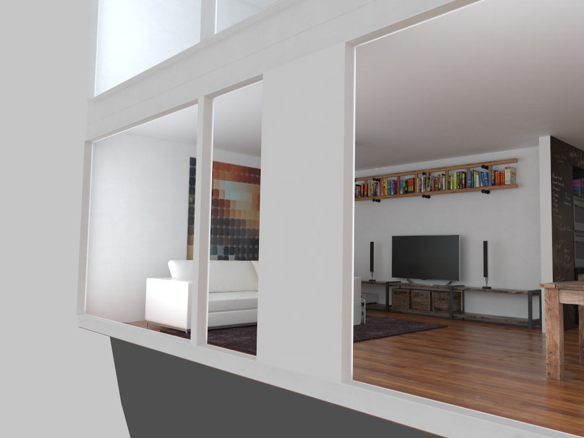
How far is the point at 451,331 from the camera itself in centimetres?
633

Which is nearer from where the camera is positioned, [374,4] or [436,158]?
[374,4]

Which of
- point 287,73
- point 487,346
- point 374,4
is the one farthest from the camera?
point 487,346

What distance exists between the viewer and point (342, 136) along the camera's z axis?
123 inches

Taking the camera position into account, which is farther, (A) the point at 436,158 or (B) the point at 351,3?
(A) the point at 436,158

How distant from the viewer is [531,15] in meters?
3.29

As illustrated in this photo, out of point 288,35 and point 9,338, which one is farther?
point 9,338

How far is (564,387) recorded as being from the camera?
144 inches

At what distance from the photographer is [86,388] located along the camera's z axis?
7.06 m

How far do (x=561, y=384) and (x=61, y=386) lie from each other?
606 cm

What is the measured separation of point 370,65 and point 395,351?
8.88 feet

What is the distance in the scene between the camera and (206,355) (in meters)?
4.20

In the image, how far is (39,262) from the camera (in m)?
7.30

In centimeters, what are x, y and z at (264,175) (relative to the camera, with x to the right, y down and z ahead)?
(-20, -31, 365)

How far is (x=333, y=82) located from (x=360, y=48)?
82 cm

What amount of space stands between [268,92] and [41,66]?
5080 millimetres

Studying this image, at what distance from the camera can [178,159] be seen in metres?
7.27

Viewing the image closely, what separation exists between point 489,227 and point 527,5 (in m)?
4.85

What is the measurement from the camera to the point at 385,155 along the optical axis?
7946 millimetres

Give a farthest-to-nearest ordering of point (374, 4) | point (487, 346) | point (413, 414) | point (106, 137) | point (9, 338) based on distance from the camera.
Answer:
point (9, 338) → point (106, 137) → point (487, 346) → point (374, 4) → point (413, 414)

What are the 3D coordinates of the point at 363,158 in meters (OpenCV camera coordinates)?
(1.16, -0.98, 8.26)

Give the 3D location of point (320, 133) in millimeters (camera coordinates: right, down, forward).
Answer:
(186, -550, 3263)

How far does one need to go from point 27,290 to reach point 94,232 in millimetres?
1567
